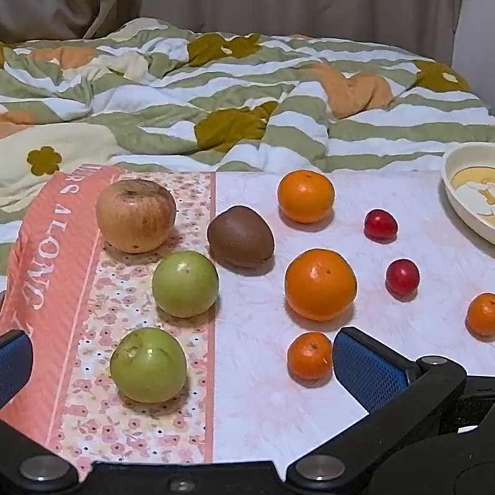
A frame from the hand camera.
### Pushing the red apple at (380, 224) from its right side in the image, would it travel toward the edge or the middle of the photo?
the middle

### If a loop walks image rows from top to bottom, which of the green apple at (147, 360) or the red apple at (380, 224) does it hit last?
the green apple

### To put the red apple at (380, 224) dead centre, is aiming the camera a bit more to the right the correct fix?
yes

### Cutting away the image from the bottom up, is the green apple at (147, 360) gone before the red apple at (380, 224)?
yes

